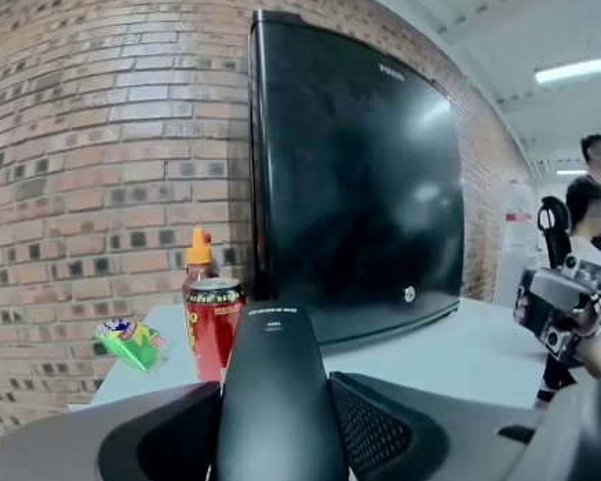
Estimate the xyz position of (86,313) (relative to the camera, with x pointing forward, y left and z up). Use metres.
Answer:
(0.376, 0.590, -0.178)

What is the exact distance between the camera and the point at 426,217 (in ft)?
1.060

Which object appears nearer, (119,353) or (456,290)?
(119,353)

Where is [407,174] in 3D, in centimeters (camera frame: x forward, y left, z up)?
(30.5, -16.2, 10.3)

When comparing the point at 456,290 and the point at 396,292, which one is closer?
the point at 396,292

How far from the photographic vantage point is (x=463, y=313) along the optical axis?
15.82 inches

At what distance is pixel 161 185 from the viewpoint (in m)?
0.493

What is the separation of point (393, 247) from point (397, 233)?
0.070 ft

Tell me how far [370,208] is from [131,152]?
60.5 cm

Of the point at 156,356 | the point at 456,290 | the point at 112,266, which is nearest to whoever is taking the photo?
the point at 156,356

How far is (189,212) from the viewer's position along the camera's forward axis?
0.527 m

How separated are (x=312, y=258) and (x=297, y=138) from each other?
0.141 meters

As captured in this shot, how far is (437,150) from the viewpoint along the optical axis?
34.4 cm

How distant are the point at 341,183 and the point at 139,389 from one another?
0.352 m

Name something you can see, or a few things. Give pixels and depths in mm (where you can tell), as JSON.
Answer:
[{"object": "orange-capped bottle", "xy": [197, 252], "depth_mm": 254}, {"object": "can", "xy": [215, 330], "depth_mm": 190}, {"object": "black telephone handset", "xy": [274, 438]}, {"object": "green packet", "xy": [130, 341], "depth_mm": 200}]

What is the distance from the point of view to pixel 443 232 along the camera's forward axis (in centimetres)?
34.4

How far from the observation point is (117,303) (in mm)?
423

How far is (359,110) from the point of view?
27.2 centimetres
